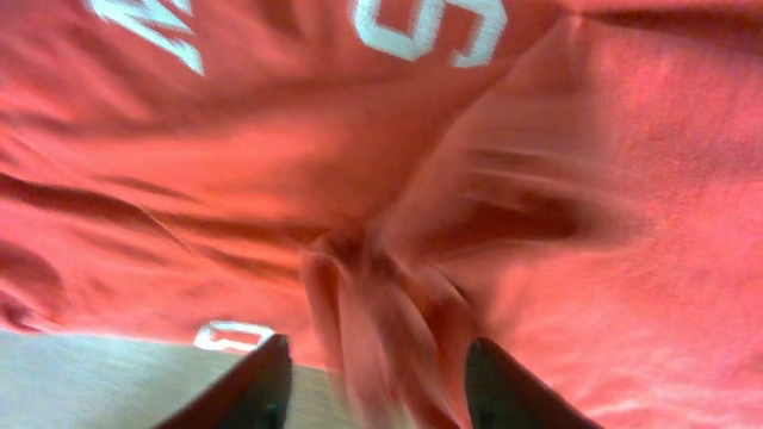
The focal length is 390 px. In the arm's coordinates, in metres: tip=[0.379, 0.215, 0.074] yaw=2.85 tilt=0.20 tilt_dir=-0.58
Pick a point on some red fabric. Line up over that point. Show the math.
Red fabric: pixel (537, 179)
Where the gripper would land: (413, 228)
Offset right in the image ≈ 0.047 m
Offset up in the image ≈ 0.025 m
Image right, in the arm's axes = (cos(yaw), sin(yaw)) = (cos(2.85), sin(2.85)) = (-0.958, 0.287)
Image up, in the arm's axes = (-sin(yaw), cos(yaw)) = (-0.287, -0.958)
Move = offset right · image right + offset up · image up = 0.047 · (-0.958, 0.287) + 0.025 · (-0.287, -0.958) = (-0.052, -0.010) m
Target = tip + move = (0.379, 0.215) + (-0.052, -0.010) = (0.327, 0.205) m
Length of the move = √((-0.052)² + (-0.010)²) = 0.053 m
Lined up to begin with (within 0.02 m)? 0.053 ≥ 0.02, so no
